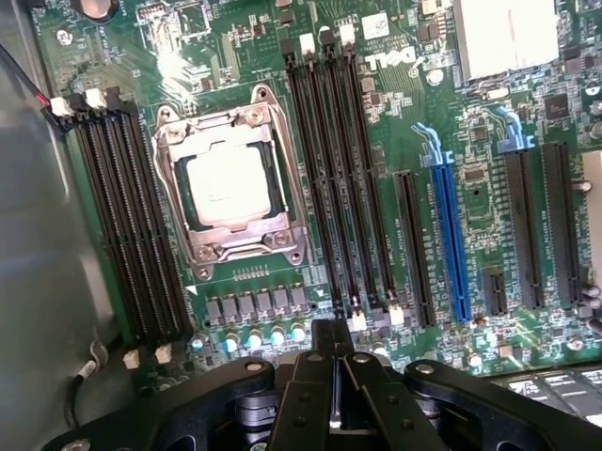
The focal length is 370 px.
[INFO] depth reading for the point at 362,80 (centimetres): 19.9
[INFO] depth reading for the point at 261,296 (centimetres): 21.7
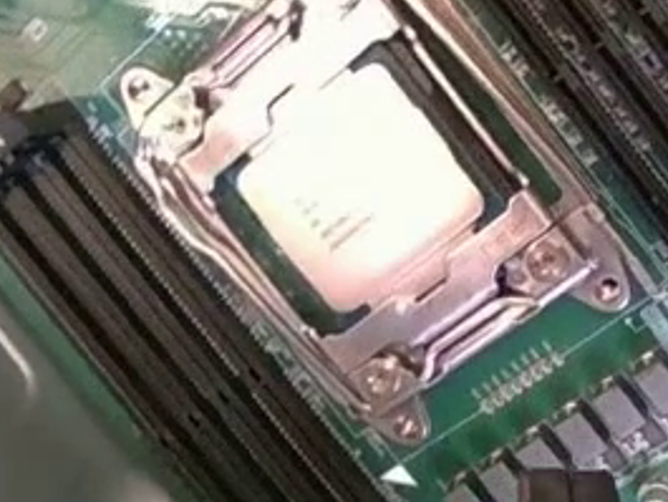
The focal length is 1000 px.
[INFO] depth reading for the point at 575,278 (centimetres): 19.7
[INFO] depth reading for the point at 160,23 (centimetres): 22.0
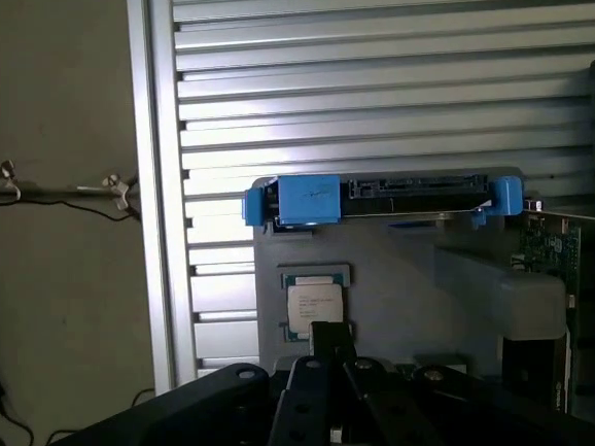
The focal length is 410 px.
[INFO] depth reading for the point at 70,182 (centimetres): 118.2
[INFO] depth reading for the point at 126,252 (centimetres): 117.7
